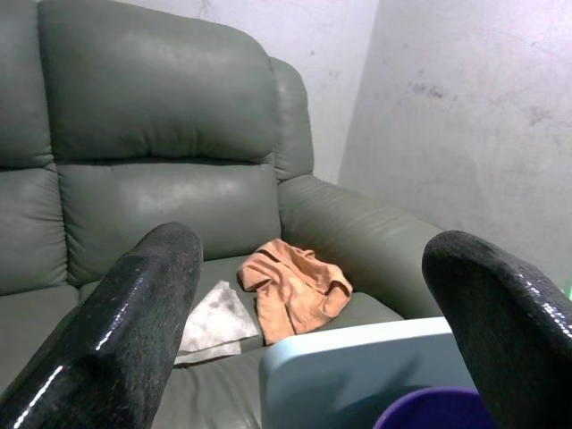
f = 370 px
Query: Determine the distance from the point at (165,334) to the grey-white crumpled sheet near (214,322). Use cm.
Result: 62.9
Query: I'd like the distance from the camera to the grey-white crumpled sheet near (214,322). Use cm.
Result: 67.0
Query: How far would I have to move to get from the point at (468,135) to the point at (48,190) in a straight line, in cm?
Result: 111.1
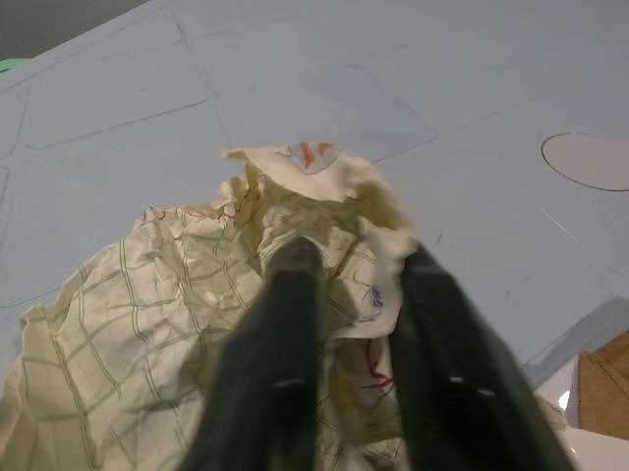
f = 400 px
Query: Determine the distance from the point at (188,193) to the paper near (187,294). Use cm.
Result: 9.4
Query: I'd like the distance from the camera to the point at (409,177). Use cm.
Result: 19.3
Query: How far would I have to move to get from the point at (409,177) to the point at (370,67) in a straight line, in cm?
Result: 12.1
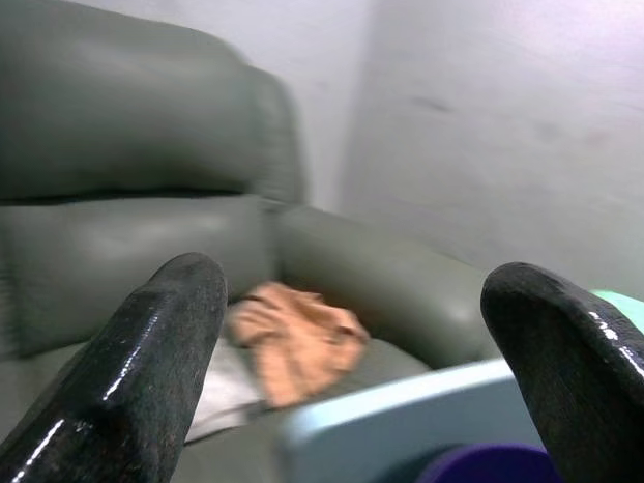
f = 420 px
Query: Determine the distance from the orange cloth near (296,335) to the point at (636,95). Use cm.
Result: 85.8
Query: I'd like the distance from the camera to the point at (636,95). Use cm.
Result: 86.9
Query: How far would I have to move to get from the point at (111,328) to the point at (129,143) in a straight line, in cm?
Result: 81.1
